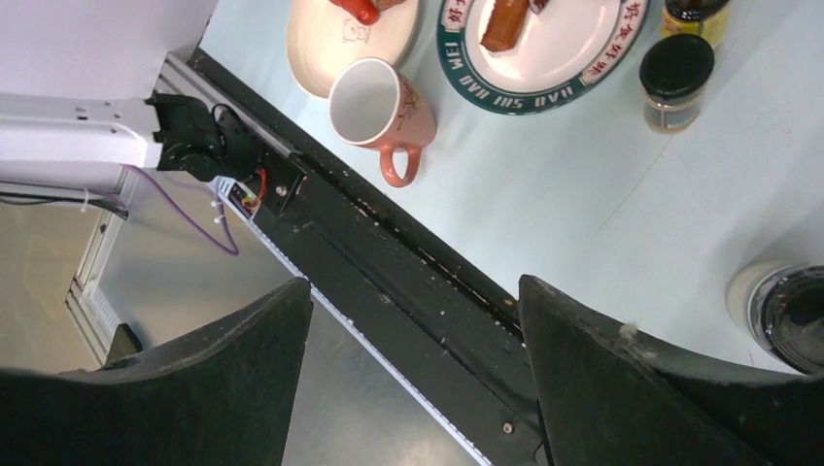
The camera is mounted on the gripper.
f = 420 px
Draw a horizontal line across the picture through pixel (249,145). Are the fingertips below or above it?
In the picture, the fingertips are below pixel (249,145).
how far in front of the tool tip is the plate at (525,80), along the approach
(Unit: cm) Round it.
Still 29 cm.
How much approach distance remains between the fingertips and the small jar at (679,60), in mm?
About 169 mm.
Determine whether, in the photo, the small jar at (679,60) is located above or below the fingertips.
In the photo, the small jar at (679,60) is above the fingertips.
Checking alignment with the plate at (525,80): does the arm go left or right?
It's right for the plate at (525,80).
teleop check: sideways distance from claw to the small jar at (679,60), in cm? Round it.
17 cm to the right or so.
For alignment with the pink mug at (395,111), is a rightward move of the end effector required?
Nope.
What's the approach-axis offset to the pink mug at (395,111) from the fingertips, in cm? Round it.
Approx. 23 cm.
